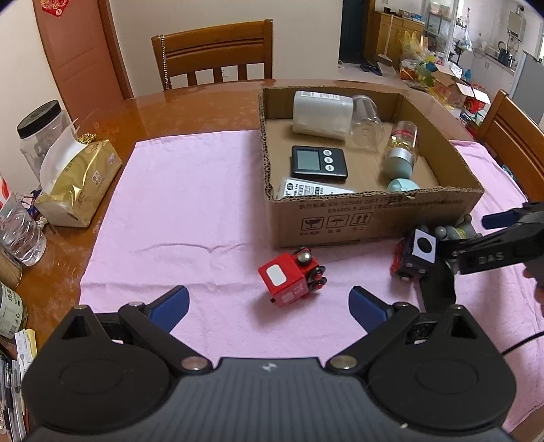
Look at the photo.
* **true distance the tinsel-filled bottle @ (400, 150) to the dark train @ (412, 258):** 14.0 cm
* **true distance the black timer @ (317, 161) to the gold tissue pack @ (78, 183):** 31.2 cm
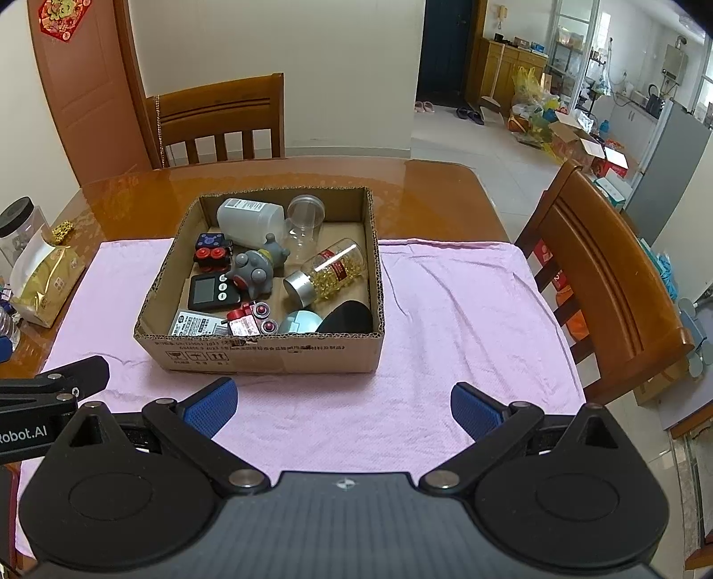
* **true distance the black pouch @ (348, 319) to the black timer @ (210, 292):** 17.1 cm
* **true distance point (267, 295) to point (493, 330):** 28.2 cm
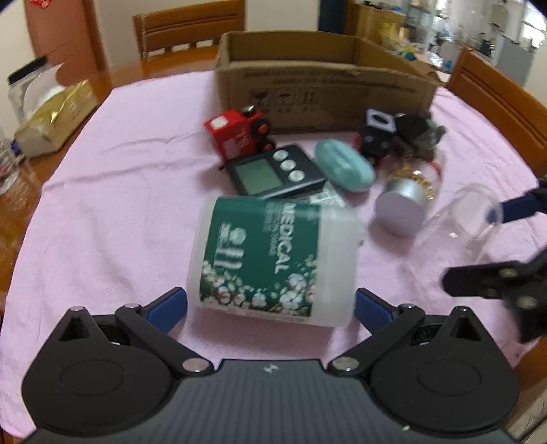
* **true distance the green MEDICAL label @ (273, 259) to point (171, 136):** 20.6 cm
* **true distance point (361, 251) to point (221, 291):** 10.4 cm
